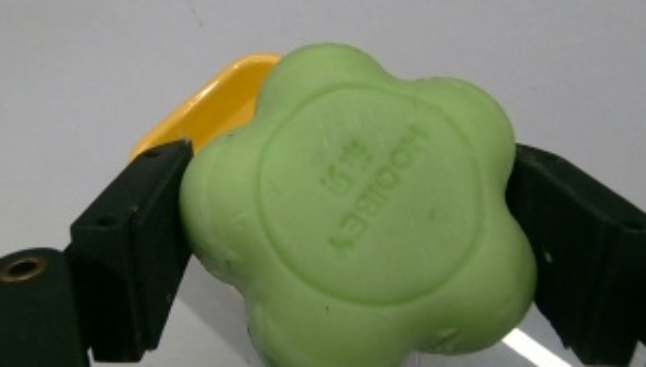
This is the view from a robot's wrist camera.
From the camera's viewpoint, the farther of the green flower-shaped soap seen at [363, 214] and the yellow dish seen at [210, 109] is the yellow dish.
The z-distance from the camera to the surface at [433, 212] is 7 centimetres.
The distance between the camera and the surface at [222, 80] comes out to 21 centimetres.
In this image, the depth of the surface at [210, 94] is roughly 20 centimetres.
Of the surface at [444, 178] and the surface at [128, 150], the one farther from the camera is the surface at [128, 150].
